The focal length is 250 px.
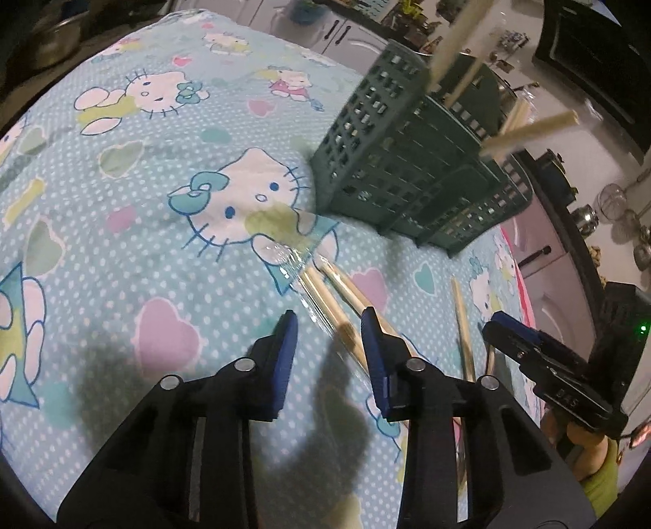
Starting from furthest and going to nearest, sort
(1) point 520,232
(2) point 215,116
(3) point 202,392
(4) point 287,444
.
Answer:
(1) point 520,232, (2) point 215,116, (4) point 287,444, (3) point 202,392

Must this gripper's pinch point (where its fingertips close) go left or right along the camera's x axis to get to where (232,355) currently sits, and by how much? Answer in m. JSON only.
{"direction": "left", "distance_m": 0.040}

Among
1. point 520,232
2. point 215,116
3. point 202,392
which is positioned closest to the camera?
point 202,392

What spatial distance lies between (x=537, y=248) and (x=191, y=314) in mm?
683

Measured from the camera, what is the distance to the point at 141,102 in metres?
0.131

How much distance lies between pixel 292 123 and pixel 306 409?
22.9cm

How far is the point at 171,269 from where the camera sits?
10.1 centimetres

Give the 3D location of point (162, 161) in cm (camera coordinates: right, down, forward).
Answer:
(-10.0, -6.0, 12.2)

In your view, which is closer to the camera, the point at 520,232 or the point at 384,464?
the point at 384,464

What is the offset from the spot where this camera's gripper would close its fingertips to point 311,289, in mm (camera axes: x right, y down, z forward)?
(-7, -18, 7)

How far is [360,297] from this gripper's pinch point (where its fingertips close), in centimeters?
3.2

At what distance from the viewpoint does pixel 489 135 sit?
0.190 m

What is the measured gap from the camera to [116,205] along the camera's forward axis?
0.096 meters

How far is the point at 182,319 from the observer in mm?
95

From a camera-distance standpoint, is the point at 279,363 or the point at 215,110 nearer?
the point at 279,363

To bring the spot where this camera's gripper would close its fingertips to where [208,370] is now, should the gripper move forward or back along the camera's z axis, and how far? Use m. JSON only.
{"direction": "back", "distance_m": 0.040}

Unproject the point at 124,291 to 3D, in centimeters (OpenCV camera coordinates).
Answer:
(-8.8, 1.4, 8.4)

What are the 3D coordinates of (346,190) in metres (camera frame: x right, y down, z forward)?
(0.014, -0.044, 0.158)

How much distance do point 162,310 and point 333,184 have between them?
12.5cm

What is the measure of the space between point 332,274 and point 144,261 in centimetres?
10.4

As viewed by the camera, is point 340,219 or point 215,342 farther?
point 340,219

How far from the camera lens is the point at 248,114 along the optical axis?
0.187 metres

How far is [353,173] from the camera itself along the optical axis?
0.479 ft

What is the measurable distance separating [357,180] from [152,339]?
142mm

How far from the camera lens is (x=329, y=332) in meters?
0.131

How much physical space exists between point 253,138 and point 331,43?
121.8 cm

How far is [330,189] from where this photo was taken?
16.1 centimetres
